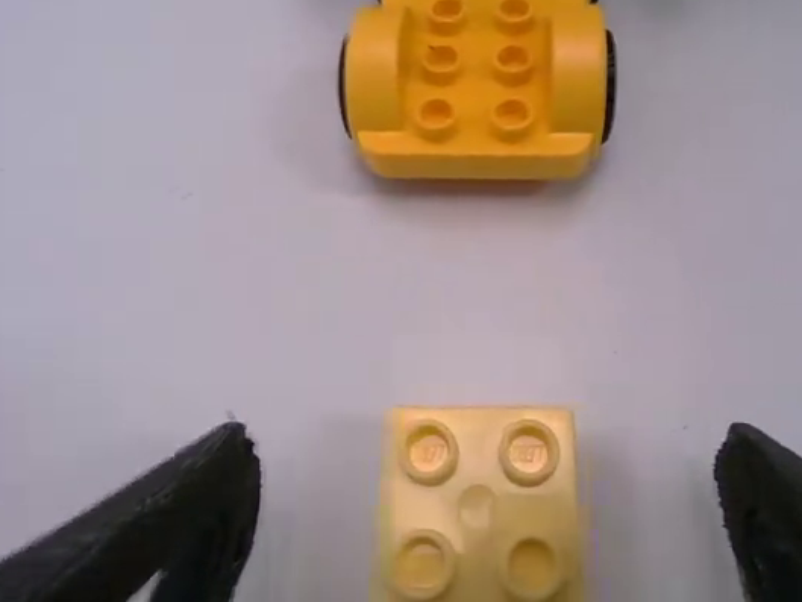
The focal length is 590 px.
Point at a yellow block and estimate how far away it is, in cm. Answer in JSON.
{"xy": [481, 510], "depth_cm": 9.3}
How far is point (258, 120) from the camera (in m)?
0.16
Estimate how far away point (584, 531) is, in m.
0.11
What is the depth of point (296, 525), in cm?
11.2
